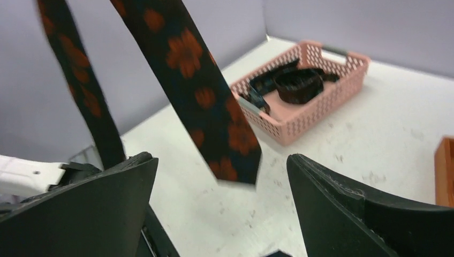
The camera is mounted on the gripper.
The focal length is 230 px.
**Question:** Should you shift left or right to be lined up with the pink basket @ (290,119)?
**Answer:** Right

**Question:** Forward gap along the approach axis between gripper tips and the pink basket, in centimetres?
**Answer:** 23.3 cm

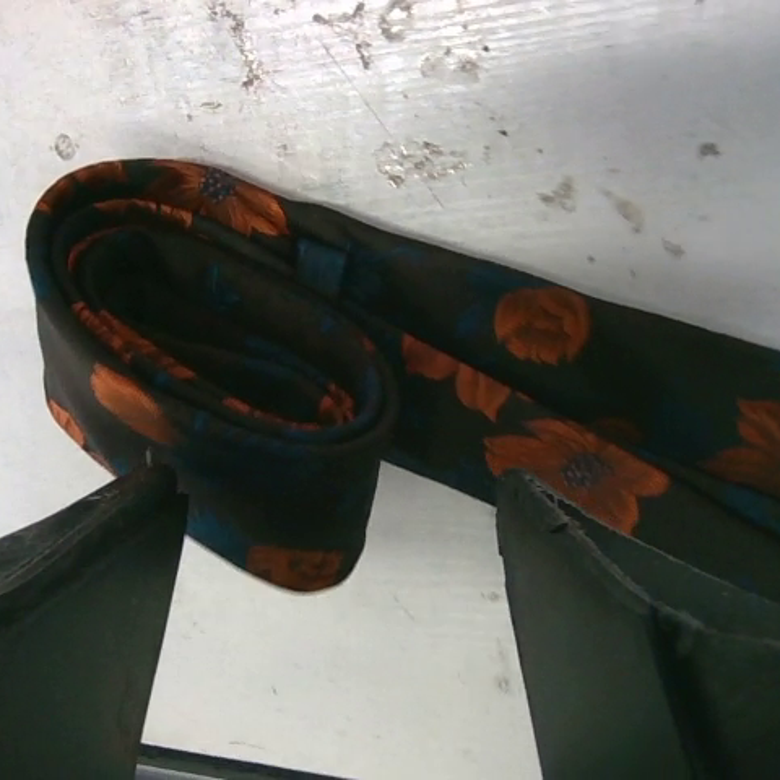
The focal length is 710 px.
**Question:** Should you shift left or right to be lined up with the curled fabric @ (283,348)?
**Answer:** Left

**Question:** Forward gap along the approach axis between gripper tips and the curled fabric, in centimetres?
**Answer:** 4.2 cm

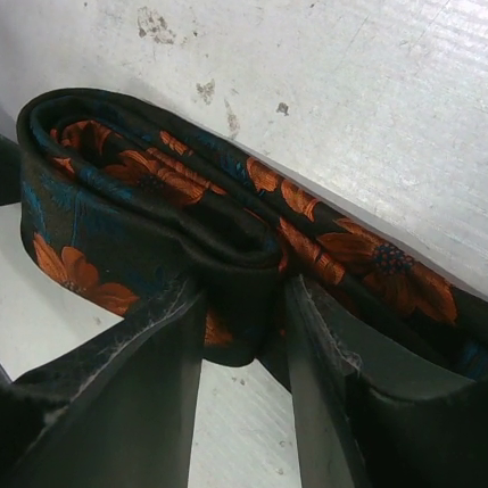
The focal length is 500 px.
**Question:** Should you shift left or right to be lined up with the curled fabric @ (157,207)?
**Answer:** Left

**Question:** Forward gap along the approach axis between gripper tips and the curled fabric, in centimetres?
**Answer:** 1.5 cm

